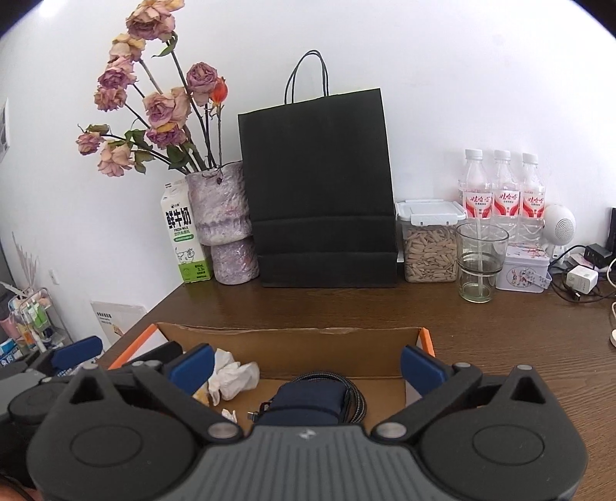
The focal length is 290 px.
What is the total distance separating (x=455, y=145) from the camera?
1.431ft

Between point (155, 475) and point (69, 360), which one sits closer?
point (155, 475)

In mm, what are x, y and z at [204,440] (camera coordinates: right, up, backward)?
(-23, -35, -52)

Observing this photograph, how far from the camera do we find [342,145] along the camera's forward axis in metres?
0.40

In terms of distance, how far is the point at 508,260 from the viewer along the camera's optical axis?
1.248ft

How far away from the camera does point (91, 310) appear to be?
3.394ft

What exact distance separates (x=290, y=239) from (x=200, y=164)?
8.68 inches

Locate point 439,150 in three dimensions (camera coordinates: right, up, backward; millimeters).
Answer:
(240, 234, -451)

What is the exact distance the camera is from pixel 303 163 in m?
0.44

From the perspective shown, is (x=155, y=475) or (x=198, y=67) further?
(x=198, y=67)

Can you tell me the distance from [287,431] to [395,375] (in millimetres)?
257

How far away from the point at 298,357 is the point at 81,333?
1.55m

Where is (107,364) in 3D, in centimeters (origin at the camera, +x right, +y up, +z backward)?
(-33.4, -14.3, -37.5)

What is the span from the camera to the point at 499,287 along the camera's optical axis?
0.40 m

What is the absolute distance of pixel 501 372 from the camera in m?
0.26

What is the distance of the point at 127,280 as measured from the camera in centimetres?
84.8

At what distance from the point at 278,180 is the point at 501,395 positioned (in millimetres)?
455

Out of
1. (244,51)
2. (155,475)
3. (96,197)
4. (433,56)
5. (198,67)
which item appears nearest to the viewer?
(155,475)

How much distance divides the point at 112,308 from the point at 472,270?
47.01 inches

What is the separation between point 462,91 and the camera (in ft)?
1.25

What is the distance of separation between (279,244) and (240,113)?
0.961ft

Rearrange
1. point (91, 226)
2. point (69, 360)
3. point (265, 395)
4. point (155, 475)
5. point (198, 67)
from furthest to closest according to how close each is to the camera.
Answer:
point (91, 226) → point (198, 67) → point (265, 395) → point (69, 360) → point (155, 475)

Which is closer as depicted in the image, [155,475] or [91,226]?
[155,475]
